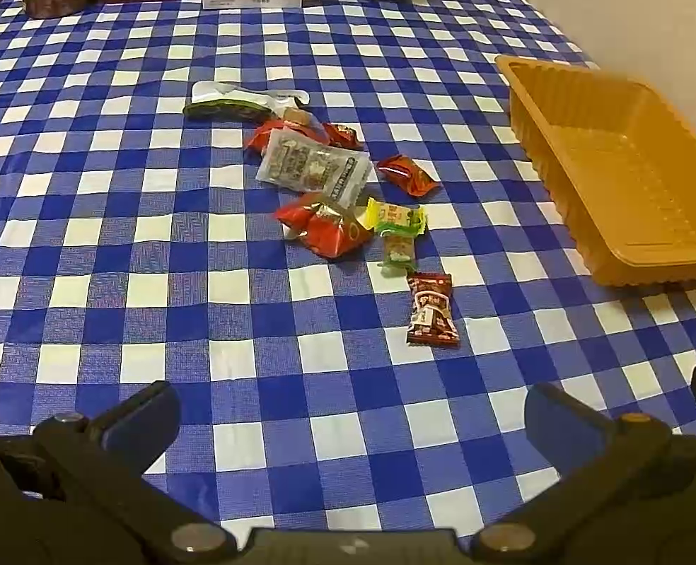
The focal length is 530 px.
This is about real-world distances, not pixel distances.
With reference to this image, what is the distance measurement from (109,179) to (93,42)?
0.864ft

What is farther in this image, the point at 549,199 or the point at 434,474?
the point at 549,199

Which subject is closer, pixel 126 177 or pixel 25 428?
pixel 25 428

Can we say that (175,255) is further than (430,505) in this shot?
Yes

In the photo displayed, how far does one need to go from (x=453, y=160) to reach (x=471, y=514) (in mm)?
305

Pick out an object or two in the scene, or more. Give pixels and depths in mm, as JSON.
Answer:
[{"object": "table", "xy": [49, 207], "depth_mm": 362}]

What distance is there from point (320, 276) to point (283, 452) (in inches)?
5.02

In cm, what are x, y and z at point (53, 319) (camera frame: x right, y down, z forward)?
(-19.1, 2.6, 30.4)

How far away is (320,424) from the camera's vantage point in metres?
0.291

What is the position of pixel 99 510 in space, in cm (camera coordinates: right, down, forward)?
(-3.6, 3.4, 6.6)

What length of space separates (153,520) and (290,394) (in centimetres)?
23.9

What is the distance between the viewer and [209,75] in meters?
0.505

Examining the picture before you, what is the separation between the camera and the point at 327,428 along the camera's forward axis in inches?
11.41

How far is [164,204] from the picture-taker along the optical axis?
1.258ft

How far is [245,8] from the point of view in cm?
61.4

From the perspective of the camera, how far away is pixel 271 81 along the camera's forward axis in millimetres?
508

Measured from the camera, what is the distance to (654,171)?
19.35 inches

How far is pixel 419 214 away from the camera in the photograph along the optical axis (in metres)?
0.396
